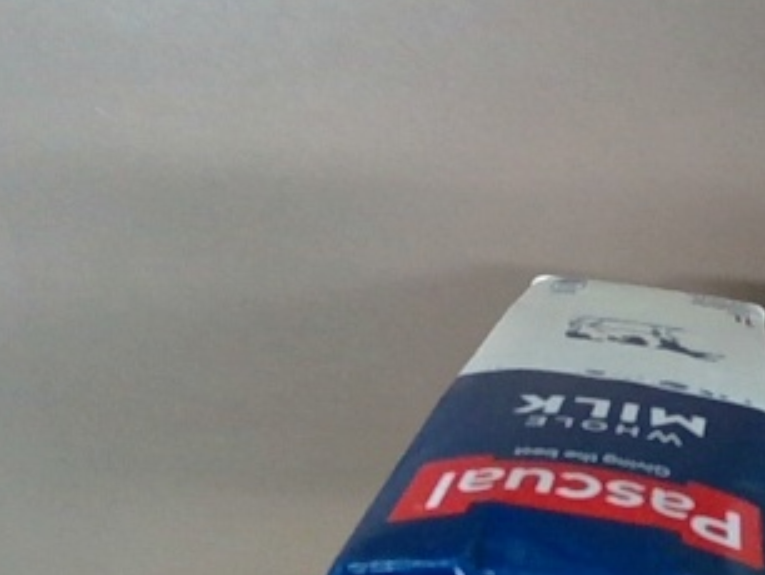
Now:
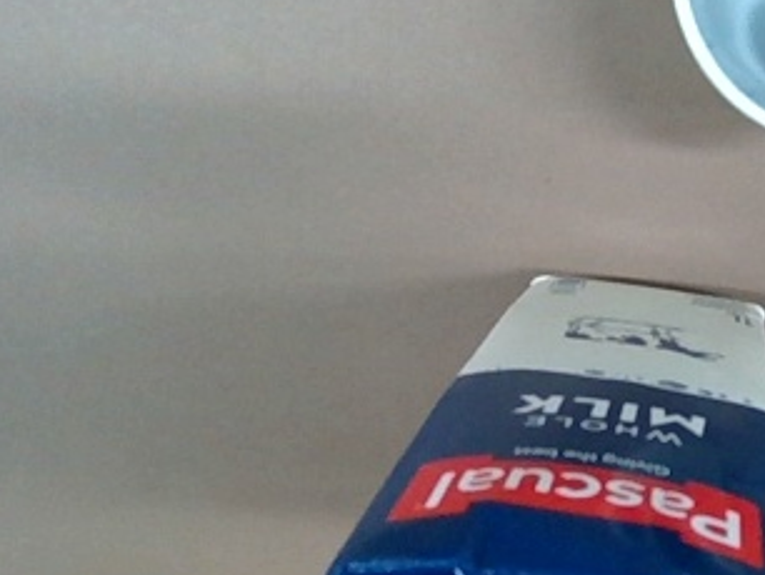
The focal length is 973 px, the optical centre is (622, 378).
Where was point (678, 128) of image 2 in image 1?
out of view
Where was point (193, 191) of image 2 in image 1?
[535, 175]
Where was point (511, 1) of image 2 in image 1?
out of view
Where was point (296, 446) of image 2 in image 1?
hidden
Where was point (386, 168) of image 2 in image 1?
[705, 149]
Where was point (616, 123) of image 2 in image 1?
out of view
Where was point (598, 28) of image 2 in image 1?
out of view
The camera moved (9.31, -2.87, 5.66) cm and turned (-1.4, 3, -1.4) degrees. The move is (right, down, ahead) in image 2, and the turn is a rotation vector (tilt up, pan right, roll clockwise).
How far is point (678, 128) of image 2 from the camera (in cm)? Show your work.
Match in image 1: out of view, so can't triangulate
Depth by eye ≈ 30.9 cm
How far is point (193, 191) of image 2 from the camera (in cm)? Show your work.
Match in image 1: (535, 175)
Lens distortion: small
Without the rotation = (535, 175) rotated by (1.4, -3, 1.4) degrees = (488, 146)
Disparity in x = 488 - 193 = 295 px
Pixels from centre = 488 - 622 = -134 px
Depth = (focal length * move right - pixels from centre * move ahead) / disparity = (973 * 9.31 - (-134) * 5.66) / 295 = (9058.63 - (-758.44)) / 295 = 9817.07 / 295 = 33.3 cm
